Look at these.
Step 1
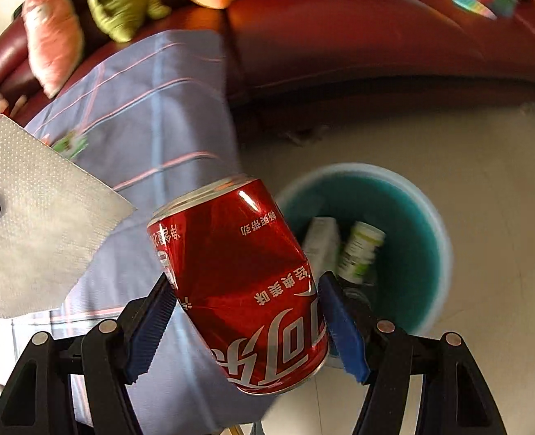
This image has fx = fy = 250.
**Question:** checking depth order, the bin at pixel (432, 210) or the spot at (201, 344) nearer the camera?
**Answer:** It looks like the spot at (201, 344) is nearer.

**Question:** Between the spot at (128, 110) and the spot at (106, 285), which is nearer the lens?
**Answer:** The spot at (106, 285).

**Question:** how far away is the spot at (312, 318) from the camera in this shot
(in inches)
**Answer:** It's 3.9 in away.

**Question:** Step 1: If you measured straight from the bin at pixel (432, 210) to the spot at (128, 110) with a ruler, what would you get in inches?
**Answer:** Somewhere around 17.4 in.

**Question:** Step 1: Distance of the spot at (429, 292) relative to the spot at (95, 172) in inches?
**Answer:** Straight line: 17.9 in.

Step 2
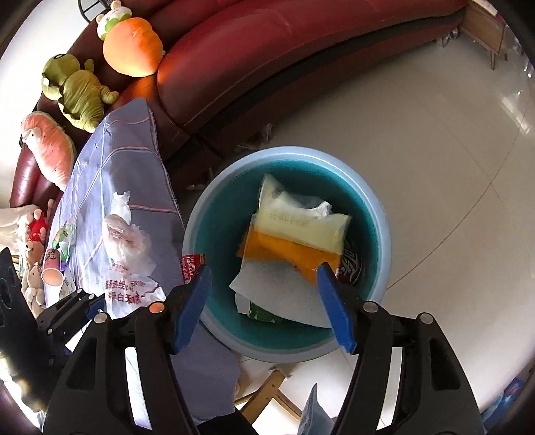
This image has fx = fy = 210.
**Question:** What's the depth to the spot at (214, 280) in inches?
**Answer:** The depth is 10.3 in.

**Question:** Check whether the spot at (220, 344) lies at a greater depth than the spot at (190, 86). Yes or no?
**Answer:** no

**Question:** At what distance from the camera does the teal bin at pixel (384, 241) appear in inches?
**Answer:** The teal bin at pixel (384, 241) sits about 6.3 in away.

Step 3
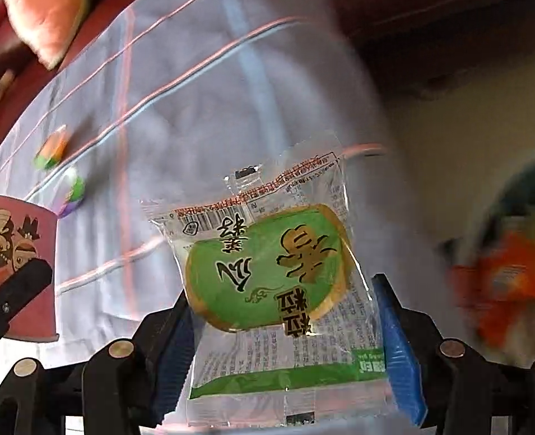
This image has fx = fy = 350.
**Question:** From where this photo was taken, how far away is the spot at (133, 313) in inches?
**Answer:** Estimated at 10.4 in.

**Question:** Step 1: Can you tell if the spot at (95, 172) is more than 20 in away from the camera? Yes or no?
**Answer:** no

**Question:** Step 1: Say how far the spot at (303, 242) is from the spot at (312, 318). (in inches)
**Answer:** They're about 10.3 in apart.

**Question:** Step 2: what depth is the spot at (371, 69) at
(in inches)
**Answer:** Close to 25.8 in.

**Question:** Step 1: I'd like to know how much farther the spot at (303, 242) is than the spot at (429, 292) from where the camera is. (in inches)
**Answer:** It's 4.6 in deeper.

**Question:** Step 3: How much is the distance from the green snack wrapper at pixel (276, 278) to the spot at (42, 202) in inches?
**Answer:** Approximately 16.6 in.

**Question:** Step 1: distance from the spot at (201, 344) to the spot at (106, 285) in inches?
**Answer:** Approximately 4.9 in.

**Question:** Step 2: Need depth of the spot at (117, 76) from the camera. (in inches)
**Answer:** That's 22.2 in.

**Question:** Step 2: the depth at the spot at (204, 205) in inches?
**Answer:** Approximately 9.9 in.

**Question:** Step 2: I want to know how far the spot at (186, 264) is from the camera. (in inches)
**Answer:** 9.2 in.

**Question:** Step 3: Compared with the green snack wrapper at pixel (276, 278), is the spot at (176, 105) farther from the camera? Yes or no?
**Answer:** yes

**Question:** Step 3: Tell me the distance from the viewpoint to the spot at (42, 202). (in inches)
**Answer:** 15.4 in.

